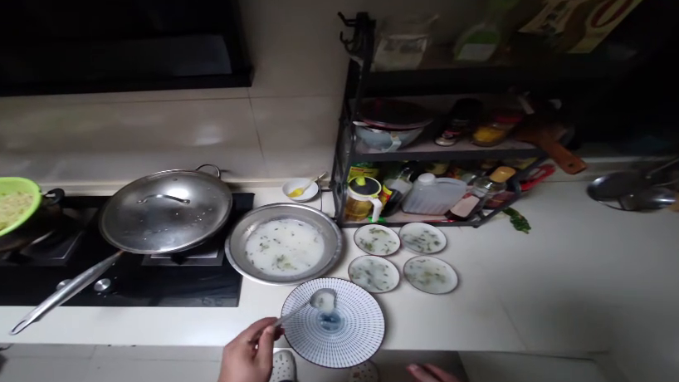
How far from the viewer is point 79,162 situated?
32.54 inches

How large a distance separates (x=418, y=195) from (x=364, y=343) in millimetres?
469

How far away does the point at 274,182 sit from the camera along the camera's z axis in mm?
821

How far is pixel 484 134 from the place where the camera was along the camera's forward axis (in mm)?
583

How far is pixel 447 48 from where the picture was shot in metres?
0.50

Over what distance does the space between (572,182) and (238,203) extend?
111.5 cm

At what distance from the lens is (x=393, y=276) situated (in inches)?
24.78

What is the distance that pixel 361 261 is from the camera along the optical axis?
645mm

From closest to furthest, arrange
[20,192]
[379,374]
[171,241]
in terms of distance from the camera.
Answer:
[171,241] < [20,192] < [379,374]

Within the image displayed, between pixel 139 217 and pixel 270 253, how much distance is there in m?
0.35

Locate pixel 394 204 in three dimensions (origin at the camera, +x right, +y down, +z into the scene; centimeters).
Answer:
(14.6, 5.1, 74.7)

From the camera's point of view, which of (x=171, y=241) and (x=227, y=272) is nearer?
(x=171, y=241)

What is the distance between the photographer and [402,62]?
446mm

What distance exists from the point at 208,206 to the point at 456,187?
62.7cm

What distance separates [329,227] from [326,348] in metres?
0.34

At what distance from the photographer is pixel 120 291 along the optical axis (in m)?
0.61

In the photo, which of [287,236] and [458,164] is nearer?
[287,236]

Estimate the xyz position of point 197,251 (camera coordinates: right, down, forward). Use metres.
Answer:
(-0.403, 0.226, 0.656)

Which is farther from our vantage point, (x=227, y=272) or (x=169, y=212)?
(x=227, y=272)

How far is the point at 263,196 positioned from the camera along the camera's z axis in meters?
0.80

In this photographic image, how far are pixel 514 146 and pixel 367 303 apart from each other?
0.53m

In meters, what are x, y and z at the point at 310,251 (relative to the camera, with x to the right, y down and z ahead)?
(-0.081, 0.215, 0.678)

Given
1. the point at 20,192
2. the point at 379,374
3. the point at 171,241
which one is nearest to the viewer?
the point at 171,241
